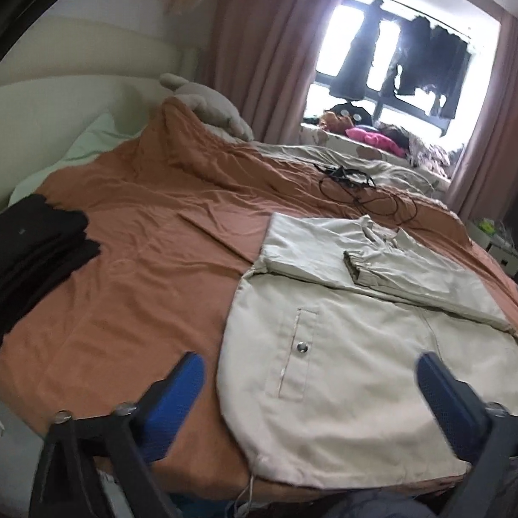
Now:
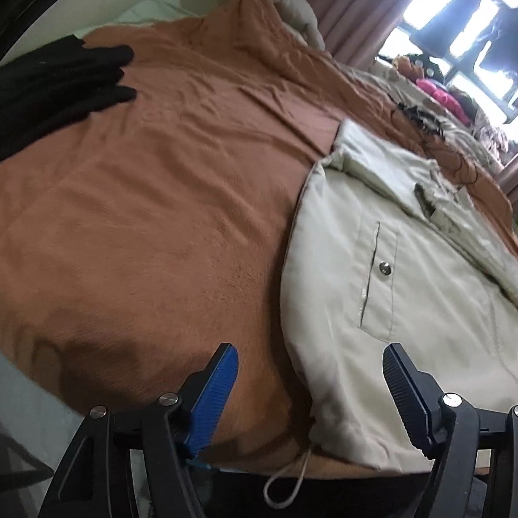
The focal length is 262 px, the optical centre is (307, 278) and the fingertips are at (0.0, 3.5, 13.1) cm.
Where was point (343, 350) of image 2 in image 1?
[265, 414]
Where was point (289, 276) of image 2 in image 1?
[220, 377]
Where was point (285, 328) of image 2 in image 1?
[221, 408]
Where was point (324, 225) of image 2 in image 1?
[245, 333]
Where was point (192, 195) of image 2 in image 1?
[156, 333]
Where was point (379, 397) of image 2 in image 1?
[297, 440]
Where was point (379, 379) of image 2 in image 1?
[296, 428]
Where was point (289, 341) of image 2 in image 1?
[224, 415]
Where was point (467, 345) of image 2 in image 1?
[397, 384]
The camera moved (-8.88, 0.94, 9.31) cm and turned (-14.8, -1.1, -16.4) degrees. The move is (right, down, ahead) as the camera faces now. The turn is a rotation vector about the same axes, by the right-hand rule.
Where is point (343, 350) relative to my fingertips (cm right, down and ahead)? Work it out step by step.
Match in image 1: (265, 414)
Lens distortion: too large to triangulate
Depth by eye ≈ 15.4 cm
Right of the camera ≈ 2.2 cm
Down from the camera ≈ 4.4 cm
From the fingertips = (right, down, depth) - fingertips = (2.2, 4.4, 15.4) - (0.0, 3.5, 13.1) = (2.2, 0.9, 2.3) cm
Would the fingertips close on that exact spot? no
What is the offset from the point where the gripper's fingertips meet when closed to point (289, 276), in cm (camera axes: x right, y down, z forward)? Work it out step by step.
Match in image 1: (220, 377)
Lens distortion: too large to triangulate
Depth by eye ≈ 17.0 cm
Right of the camera = (x - centre x) * depth / focal length = (289 - 307) * 17.0 / 262 = -1.2 cm
Down from the camera = (y - centre y) * depth / focal length = (276 - 278) * 17.0 / 262 = -0.1 cm
From the fingertips = (right, down, depth) - fingertips = (-1.2, -0.1, 17.0) - (0.0, 3.5, 13.1) = (-1.2, -3.6, 3.9) cm
Would the fingertips close on that exact spot? no
